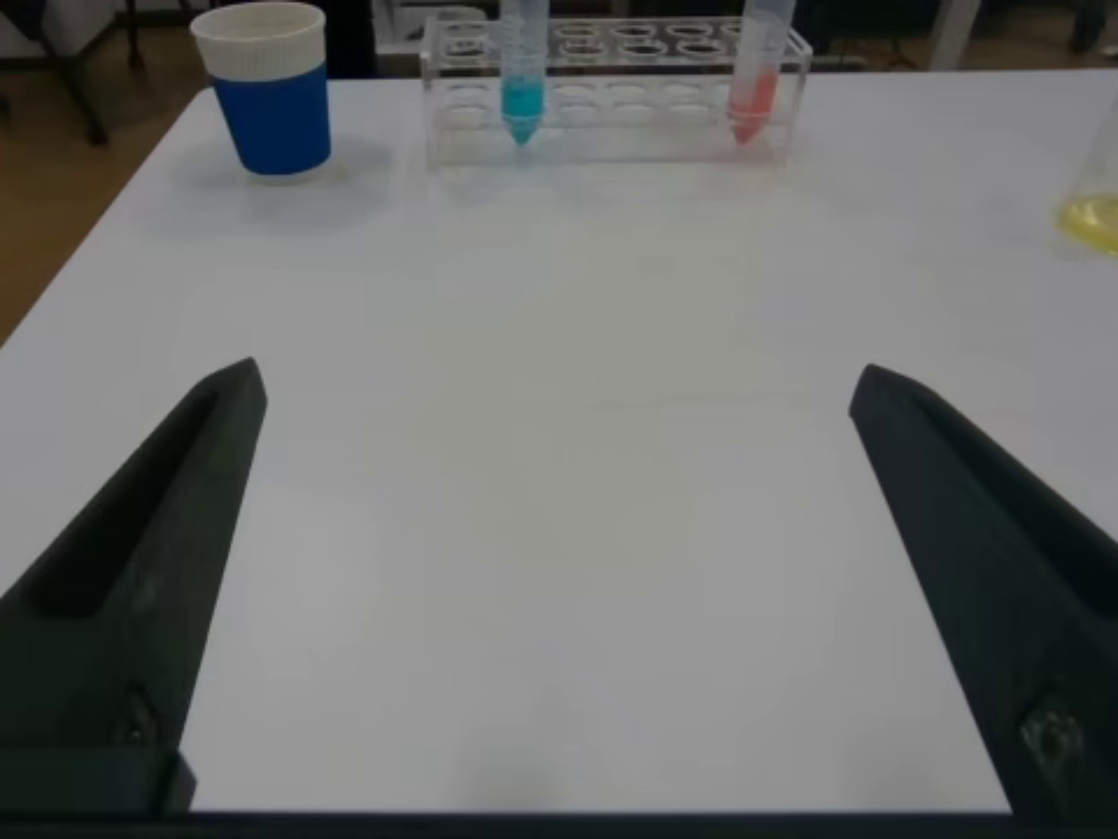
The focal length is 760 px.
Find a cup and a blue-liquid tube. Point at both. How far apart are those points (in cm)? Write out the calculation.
Cup: at (262, 38), depth ≈ 41.0 cm
Blue-liquid tube: at (520, 120), depth ≈ 47.7 cm
Offset in the image plane ≈ 14.5 cm
Depth offset = 47.7 - 41.0 = 6.7 cm
Straight-line distance = sqrt(offset in the image plane^2 + depth offset^2) = sqrt(14.5^2 + 6.7^2) = 16.0 cm
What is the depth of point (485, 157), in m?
0.501
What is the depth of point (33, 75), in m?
2.715
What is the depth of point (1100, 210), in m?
0.409
